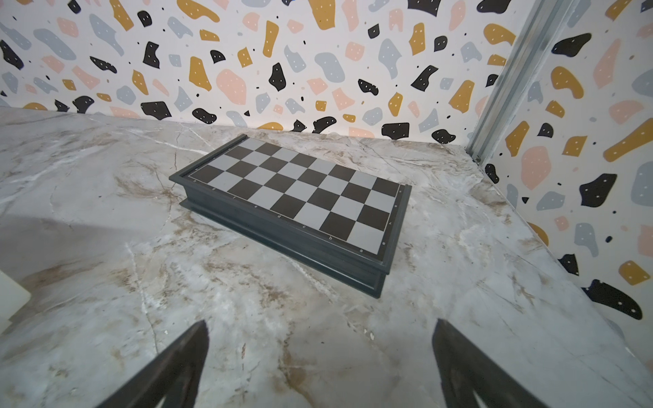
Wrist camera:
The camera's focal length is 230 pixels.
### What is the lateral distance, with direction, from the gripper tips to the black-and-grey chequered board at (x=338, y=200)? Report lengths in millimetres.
Looks like 16 millimetres to the right.

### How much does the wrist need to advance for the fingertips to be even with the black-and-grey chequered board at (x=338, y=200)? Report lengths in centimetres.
Around 15.9 centimetres to go.

